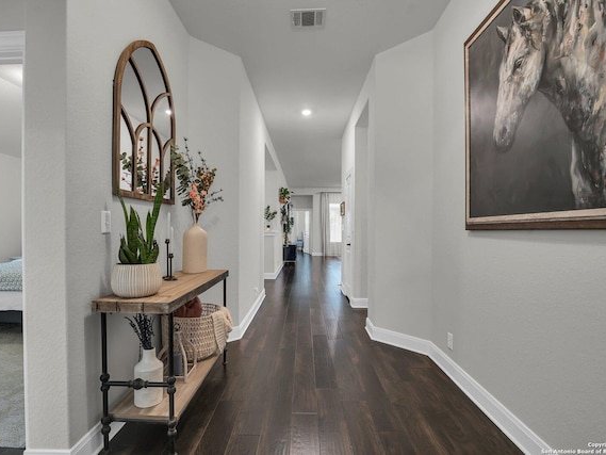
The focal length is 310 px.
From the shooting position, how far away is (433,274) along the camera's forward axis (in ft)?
9.09

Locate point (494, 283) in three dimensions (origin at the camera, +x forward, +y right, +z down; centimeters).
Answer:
(189, 112, 33)

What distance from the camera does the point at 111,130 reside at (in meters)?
1.64

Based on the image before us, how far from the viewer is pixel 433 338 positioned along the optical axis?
108 inches

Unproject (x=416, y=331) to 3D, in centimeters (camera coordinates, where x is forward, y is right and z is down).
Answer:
(290, 103, 95)

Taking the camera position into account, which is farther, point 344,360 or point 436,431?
point 344,360

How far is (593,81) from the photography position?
1.24 meters

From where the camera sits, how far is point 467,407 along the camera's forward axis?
198 cm

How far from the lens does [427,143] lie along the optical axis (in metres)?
2.86

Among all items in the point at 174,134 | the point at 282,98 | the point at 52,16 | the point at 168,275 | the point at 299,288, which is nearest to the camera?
the point at 52,16

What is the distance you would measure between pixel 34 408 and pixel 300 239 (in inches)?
508

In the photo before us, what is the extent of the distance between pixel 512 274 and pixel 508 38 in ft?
4.20

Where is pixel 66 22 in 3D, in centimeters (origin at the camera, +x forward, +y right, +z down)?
(133, -103, -89)

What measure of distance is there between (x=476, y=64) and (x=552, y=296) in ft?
4.92

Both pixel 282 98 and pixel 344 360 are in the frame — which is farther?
pixel 282 98

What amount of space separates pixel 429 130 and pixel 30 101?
279 cm

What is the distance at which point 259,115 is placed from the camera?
4523 millimetres

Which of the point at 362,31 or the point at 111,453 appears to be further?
the point at 362,31

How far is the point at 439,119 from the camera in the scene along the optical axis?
2691mm

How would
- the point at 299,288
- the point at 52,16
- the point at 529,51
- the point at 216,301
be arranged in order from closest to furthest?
the point at 52,16
the point at 529,51
the point at 216,301
the point at 299,288

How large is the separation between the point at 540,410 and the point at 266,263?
583cm

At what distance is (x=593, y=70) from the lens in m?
1.24

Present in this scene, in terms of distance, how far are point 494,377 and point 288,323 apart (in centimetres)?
222
